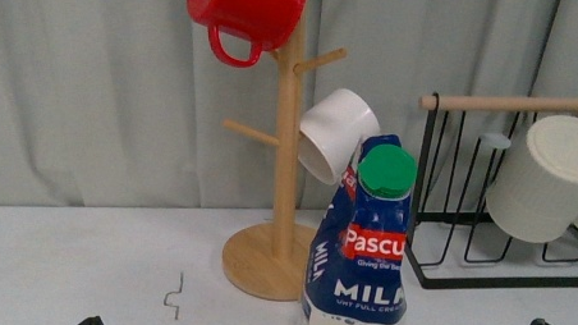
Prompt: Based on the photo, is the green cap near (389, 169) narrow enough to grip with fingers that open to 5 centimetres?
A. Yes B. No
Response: A. Yes

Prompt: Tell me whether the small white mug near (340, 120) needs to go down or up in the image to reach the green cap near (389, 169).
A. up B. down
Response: B. down

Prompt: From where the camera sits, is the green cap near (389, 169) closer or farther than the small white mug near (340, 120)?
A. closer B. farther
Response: A. closer

